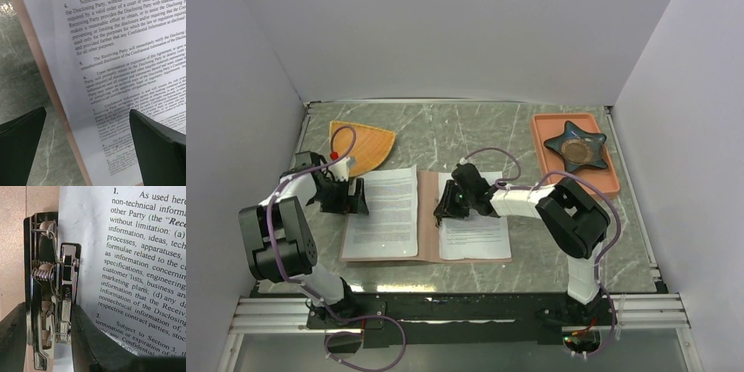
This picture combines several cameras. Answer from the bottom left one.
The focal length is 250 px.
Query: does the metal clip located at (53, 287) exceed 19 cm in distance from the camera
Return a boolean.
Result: false
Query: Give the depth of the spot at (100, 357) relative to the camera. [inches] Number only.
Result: 2.9
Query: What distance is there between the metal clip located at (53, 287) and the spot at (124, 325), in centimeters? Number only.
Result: 4.0
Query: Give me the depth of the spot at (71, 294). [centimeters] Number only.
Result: 12.7
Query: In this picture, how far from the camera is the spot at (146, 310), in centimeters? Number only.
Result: 11.1
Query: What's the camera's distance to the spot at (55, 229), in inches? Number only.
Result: 4.6
